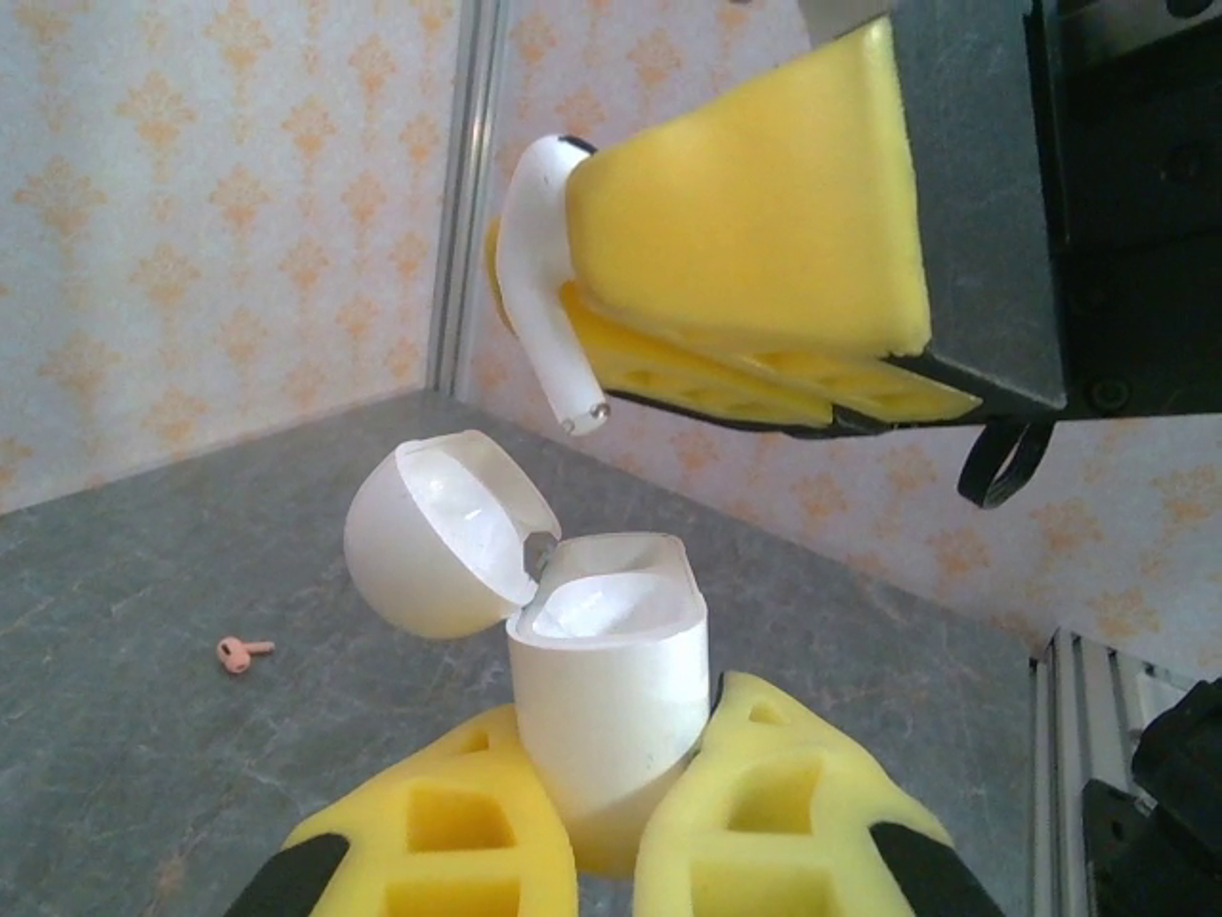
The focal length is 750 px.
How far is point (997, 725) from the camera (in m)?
0.549
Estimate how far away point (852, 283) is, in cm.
7.6
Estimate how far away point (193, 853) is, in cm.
35.0
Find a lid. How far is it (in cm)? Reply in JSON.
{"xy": [443, 516], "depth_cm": 7.3}
